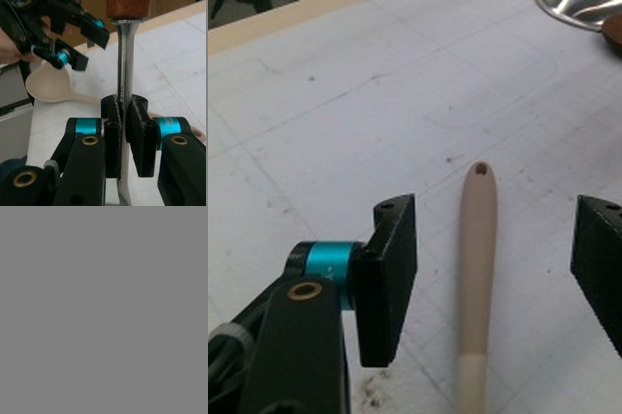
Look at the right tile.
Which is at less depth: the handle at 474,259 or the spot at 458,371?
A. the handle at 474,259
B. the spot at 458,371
B
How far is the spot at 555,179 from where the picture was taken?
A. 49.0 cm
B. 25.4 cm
B
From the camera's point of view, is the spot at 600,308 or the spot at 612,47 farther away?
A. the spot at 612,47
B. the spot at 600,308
A
